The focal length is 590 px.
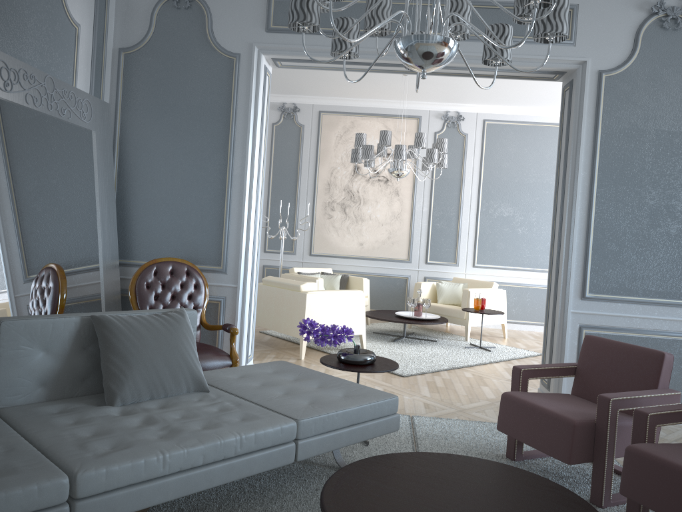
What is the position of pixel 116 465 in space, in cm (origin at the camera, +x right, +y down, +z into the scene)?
(-63, 62, 166)

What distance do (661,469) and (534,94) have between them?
5292 millimetres

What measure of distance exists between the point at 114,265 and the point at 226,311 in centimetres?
77

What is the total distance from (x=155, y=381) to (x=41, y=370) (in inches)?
15.9

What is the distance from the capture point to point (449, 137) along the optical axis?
24.2 feet

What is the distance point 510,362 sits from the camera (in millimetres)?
5320

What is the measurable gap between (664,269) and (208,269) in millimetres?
2899

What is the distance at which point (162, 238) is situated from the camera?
155 inches

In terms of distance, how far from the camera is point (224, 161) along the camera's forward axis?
3.89 metres

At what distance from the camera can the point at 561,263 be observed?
12.4 feet

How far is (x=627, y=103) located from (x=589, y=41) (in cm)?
45

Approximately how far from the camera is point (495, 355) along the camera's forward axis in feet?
18.3

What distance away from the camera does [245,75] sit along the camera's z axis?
12.7 feet

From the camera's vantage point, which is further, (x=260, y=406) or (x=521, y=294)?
(x=521, y=294)

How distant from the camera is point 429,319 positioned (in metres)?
6.02

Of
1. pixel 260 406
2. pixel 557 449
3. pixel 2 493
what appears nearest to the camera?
pixel 2 493

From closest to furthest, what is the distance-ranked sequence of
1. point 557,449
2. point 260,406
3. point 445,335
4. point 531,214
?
point 260,406, point 557,449, point 445,335, point 531,214

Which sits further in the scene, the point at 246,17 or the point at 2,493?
the point at 246,17

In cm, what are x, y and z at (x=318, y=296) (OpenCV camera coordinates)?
(-19, 42, 496)

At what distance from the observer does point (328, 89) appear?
7012 millimetres

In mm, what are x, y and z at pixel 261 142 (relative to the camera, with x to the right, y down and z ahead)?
(-534, -692, 3960)

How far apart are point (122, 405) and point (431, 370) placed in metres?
2.99
